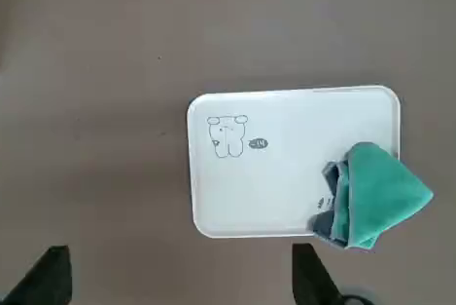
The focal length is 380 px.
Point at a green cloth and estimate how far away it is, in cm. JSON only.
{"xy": [377, 195], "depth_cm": 51.6}
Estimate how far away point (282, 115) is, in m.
0.555
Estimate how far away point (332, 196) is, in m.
0.565
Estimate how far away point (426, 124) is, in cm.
54.5
